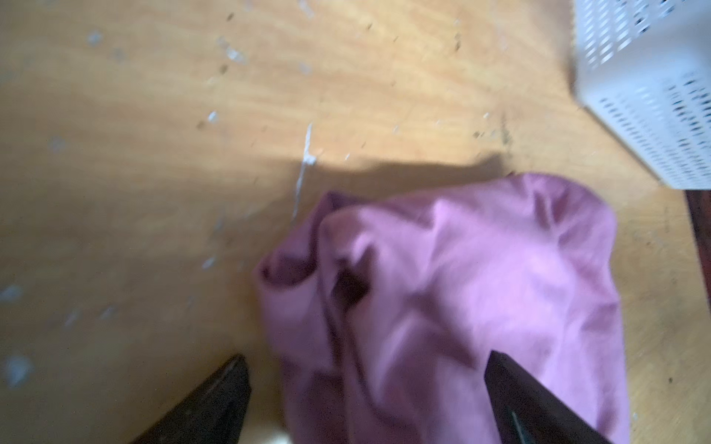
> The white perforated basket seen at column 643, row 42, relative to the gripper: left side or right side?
right
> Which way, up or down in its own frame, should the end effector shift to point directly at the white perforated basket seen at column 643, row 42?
up
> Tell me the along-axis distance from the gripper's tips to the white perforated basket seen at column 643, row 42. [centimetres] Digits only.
19.6
